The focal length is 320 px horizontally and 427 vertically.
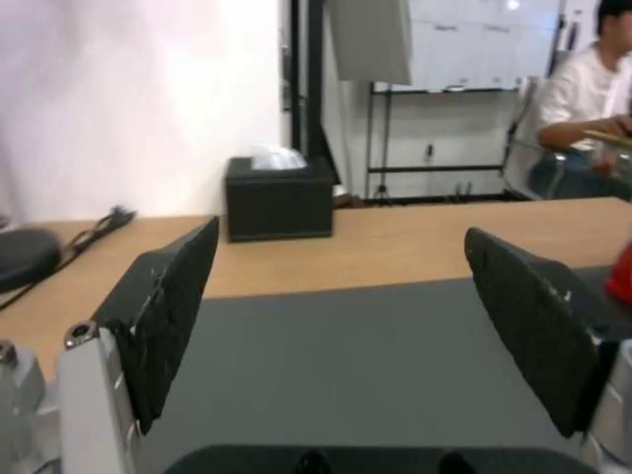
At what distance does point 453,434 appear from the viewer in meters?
0.302

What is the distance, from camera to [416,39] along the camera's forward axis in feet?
8.454

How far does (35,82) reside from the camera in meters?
0.567

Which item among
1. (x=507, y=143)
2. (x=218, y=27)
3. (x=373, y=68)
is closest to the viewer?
(x=218, y=27)

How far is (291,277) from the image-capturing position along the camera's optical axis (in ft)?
1.675

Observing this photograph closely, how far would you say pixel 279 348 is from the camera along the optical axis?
386 mm

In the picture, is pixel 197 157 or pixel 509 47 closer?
pixel 197 157

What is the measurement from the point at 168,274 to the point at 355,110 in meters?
2.925

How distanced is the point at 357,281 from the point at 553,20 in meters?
3.339

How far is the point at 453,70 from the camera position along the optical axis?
269.4 centimetres

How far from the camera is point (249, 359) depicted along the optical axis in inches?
14.54

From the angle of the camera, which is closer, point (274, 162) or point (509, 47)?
point (274, 162)

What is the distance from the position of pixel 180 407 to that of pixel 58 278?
0.325 m

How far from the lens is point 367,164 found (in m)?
2.798

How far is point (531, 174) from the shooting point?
194.2cm

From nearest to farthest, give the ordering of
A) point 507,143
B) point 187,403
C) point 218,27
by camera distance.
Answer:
point 187,403
point 218,27
point 507,143

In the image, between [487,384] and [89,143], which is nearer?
[487,384]

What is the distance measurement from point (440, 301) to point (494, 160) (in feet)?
10.545

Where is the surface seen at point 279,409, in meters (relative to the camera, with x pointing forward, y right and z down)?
(0.319, -0.036, 0.129)

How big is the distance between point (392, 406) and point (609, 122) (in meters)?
1.854

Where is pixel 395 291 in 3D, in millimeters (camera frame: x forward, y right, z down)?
(484, 122, 61)

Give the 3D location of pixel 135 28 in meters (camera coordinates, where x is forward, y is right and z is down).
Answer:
(0.568, -0.322, -0.282)

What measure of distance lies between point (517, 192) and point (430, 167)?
103.1 centimetres
